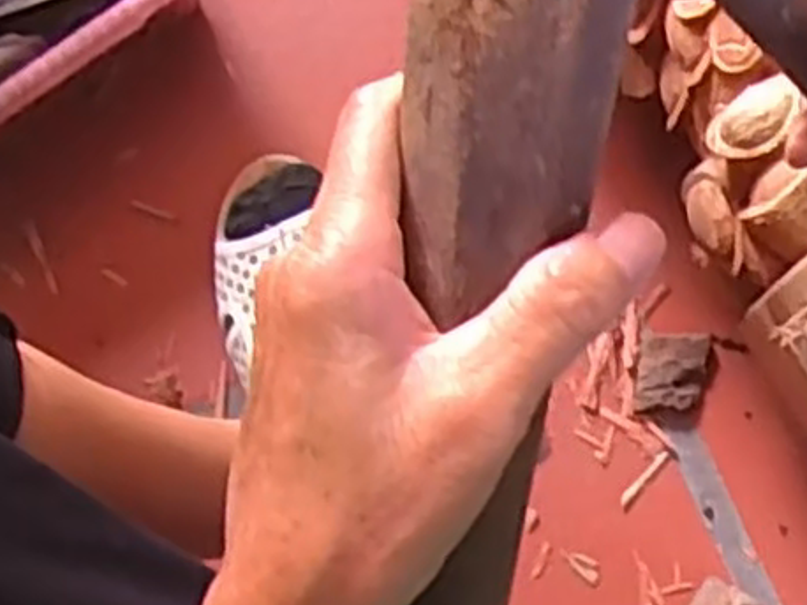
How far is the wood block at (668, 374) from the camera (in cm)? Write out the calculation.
Edge pixels: (673, 333), (673, 413)
Real span ≈ 4.3 cm
Apparent span = 413 - 333 = 80 px
Focal length ≈ 1160 px
Depth = focal length · real span / apparent span = 1160 · 4.3 / 80 = 62.4 cm
